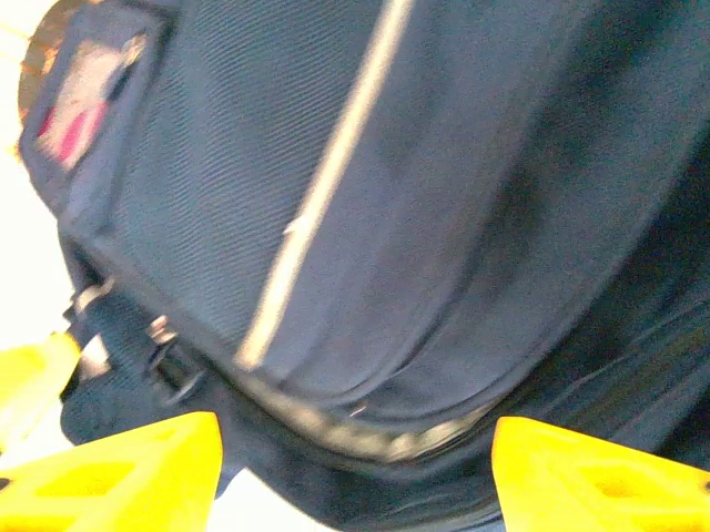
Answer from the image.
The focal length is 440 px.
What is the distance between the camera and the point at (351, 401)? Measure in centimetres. about 16.4 centimetres
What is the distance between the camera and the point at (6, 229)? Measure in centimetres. about 48.2 centimetres
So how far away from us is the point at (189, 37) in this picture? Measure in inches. about 7.2 inches
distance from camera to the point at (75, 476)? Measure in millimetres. about 70 millimetres
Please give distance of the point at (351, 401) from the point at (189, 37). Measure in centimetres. about 16.5 centimetres
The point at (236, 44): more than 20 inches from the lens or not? nope
